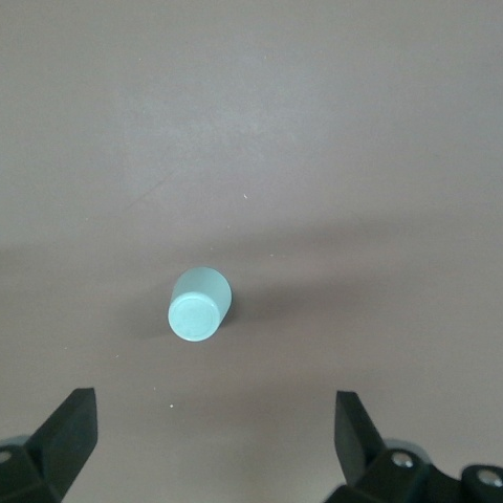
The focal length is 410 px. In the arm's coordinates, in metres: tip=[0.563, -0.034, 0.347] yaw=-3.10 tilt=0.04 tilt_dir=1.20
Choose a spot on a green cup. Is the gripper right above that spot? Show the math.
Green cup: pixel (198, 304)
Spot straight below the gripper: (240, 257)
Error right in the image: about -0.043 m
Error up in the image: about -0.036 m
Image right, in the arm's axes = (cos(yaw), sin(yaw)) = (cos(-3.10), sin(-3.10)) = (-0.999, -0.042)
Image up, in the arm's axes = (-sin(yaw), cos(yaw)) = (0.042, -0.999)
Move = error right * image right + error up * image up = -0.043 * (-0.999, -0.042) + (-0.036) * (0.042, -0.999) = (0.041, 0.038) m
Goal = tip + move = (0.563, -0.034) + (0.041, 0.038) = (0.604, 0.004) m
Length of the move = sqrt(0.041^2 + 0.038^2) = 0.056 m
Lined up (within 0.02 m)? 0.056 >= 0.02, so no
